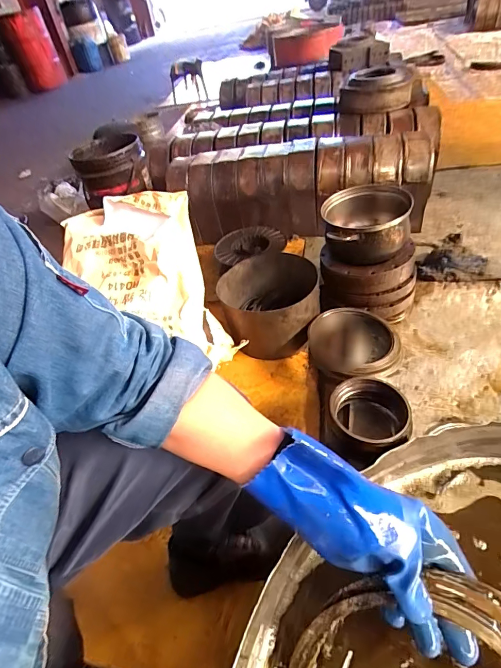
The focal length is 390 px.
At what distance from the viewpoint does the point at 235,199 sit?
1.35m

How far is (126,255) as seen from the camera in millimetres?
940

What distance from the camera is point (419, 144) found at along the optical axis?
1.21 m

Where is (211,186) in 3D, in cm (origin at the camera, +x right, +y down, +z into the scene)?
(-13.9, -52.9, 139.5)

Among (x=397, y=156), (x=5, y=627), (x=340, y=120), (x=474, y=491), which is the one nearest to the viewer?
(x=5, y=627)

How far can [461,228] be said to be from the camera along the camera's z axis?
127.7cm

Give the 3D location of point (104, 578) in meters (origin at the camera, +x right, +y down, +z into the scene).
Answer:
(-0.266, 0.445, 0.710)

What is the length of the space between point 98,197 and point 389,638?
1681mm

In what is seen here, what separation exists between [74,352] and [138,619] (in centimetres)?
60.8

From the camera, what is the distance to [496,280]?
102.9 centimetres

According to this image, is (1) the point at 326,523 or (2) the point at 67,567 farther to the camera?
(2) the point at 67,567

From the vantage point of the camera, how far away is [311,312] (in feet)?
3.09

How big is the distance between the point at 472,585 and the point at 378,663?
11.6cm

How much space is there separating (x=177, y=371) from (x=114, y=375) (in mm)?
53

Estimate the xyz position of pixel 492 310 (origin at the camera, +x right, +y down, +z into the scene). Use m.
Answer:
(0.619, -0.061, 0.996)

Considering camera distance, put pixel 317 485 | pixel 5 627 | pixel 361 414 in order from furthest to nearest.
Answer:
pixel 361 414 → pixel 317 485 → pixel 5 627

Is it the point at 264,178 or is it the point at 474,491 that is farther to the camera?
the point at 264,178

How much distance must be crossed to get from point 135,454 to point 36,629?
157 mm

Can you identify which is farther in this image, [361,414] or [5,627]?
[361,414]

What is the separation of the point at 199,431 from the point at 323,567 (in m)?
0.21

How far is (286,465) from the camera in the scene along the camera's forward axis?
32.8cm

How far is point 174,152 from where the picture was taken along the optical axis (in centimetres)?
162.8

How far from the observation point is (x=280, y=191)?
1.29 metres
